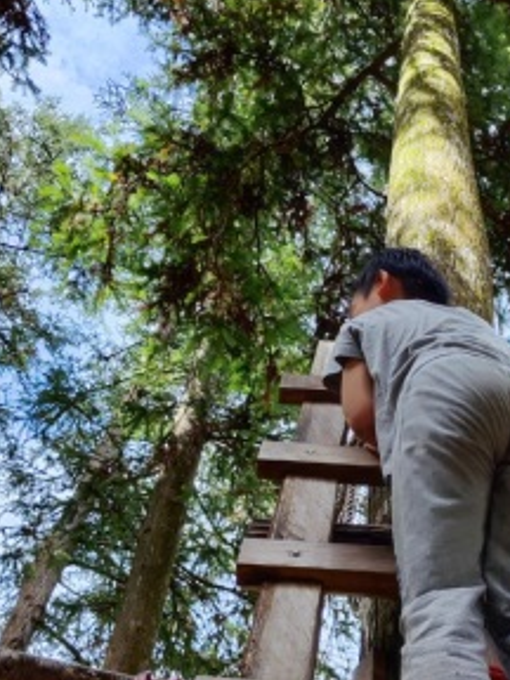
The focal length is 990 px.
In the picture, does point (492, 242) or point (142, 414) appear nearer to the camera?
point (492, 242)

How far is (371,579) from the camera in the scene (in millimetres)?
2199

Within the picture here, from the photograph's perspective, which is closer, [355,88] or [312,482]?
[312,482]

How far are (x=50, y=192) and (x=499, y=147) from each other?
10.8 ft

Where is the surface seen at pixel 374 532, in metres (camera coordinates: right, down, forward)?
(0.31, 0.50, 2.54)

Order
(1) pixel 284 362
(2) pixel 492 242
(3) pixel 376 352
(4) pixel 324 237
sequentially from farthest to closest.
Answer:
1. (4) pixel 324 237
2. (1) pixel 284 362
3. (2) pixel 492 242
4. (3) pixel 376 352

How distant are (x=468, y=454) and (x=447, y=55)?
13.4ft

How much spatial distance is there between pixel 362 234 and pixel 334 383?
5.40m

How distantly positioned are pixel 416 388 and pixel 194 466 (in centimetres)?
646

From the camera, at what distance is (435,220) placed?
3.79m

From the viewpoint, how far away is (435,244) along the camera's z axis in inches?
142

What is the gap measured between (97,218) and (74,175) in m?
0.39

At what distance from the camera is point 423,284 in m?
2.83

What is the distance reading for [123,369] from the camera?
11.4m

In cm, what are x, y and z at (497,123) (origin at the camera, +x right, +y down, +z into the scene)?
(182, -162, 736)

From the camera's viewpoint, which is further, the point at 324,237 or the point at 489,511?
the point at 324,237

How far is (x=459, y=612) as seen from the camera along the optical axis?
172cm

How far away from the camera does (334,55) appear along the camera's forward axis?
8.00m

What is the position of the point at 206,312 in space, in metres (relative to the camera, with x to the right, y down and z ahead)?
(-0.33, -0.19, 7.03)

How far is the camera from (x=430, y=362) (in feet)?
7.18

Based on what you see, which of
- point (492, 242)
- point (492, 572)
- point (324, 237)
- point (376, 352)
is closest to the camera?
point (492, 572)

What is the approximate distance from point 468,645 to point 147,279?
5683mm

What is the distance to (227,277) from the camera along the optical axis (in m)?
6.94
